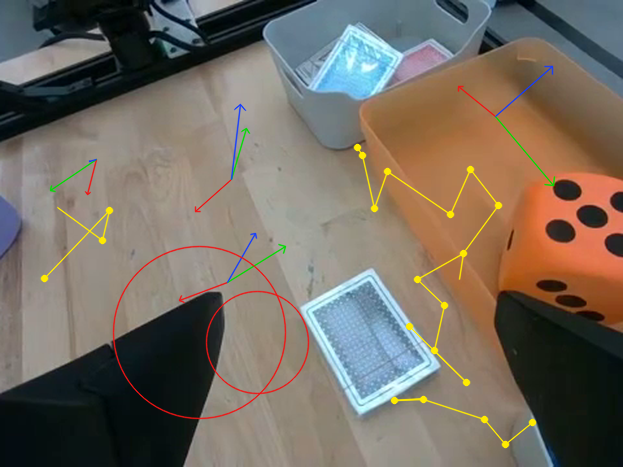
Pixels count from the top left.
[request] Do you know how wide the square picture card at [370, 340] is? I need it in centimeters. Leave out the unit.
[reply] 6.7
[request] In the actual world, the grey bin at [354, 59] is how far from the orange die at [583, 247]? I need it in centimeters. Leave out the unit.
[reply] 27.8
